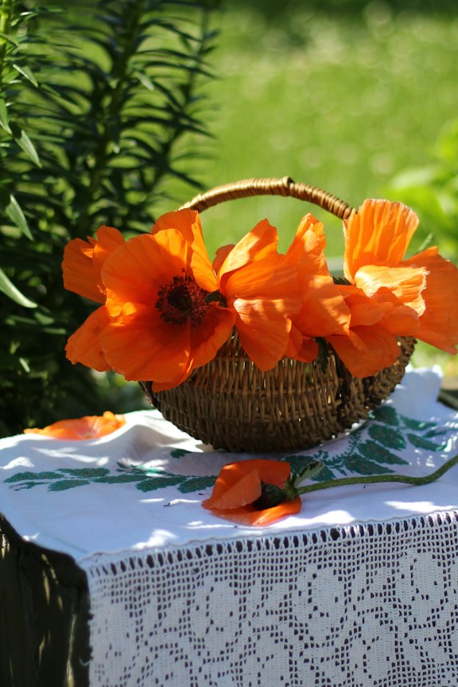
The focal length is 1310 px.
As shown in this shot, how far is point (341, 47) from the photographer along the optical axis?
9.88 metres

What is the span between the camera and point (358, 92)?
8.43m

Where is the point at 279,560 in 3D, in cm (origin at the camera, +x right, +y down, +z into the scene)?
(7, 32, 194)

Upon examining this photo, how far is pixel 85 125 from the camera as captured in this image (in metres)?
2.65

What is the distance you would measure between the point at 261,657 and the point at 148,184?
4.18 ft

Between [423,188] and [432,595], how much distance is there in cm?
295

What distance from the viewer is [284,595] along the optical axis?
1947 millimetres

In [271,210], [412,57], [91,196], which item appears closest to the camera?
[91,196]

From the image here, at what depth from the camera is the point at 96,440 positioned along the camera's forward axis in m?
2.35

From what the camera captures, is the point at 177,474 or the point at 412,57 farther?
the point at 412,57

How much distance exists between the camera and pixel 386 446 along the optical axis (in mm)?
2287

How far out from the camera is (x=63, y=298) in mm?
2771

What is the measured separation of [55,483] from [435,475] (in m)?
0.62

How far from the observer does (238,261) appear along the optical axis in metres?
2.05

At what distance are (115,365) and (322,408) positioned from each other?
0.36 metres

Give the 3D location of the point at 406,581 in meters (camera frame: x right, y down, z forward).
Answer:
(0.27, 0.36, 2.01)

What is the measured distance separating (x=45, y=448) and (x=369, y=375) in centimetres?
60

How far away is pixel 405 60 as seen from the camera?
30.1 ft

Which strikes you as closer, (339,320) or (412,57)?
(339,320)

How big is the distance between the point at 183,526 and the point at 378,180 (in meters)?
4.81

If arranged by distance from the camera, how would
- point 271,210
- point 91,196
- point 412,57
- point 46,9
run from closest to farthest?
point 46,9
point 91,196
point 271,210
point 412,57

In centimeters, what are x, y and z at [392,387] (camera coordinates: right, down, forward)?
(28, 8, 226)

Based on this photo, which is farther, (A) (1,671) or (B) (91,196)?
(B) (91,196)
